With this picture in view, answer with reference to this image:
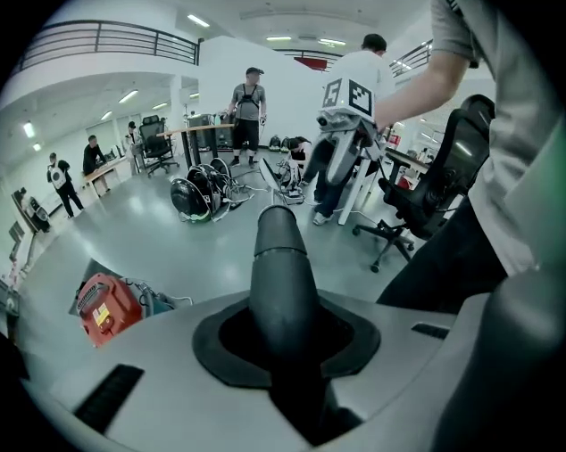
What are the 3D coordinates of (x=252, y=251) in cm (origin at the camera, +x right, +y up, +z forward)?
(-22.0, -18.6, 94.1)

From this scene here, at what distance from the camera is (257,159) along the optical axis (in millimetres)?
2828

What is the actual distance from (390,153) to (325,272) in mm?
946

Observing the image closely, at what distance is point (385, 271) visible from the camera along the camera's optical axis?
87.5 cm

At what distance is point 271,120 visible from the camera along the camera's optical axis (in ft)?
10.207

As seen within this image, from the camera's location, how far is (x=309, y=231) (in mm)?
1159

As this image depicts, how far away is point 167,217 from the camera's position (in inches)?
43.98

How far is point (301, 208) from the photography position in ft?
4.684

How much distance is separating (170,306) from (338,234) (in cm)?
128.2

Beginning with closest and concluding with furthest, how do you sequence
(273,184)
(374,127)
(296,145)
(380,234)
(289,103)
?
1. (374,127)
2. (380,234)
3. (273,184)
4. (296,145)
5. (289,103)

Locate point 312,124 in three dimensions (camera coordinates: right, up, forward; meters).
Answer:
(0.803, 2.802, 3.133)

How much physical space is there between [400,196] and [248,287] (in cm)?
108.8

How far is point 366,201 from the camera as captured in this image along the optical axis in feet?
5.776

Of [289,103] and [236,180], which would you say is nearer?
[236,180]

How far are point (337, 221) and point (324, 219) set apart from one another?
0.573ft

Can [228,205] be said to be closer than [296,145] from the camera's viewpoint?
Yes

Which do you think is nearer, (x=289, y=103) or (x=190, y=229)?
(x=190, y=229)

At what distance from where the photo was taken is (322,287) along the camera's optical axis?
30.43 inches

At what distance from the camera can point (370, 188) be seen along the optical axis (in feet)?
6.754

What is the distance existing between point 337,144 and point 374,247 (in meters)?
1.171

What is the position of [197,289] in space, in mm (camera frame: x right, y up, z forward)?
(-503, -378, 680)

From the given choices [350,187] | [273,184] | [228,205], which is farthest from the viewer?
[350,187]

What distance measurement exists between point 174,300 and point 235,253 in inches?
19.31
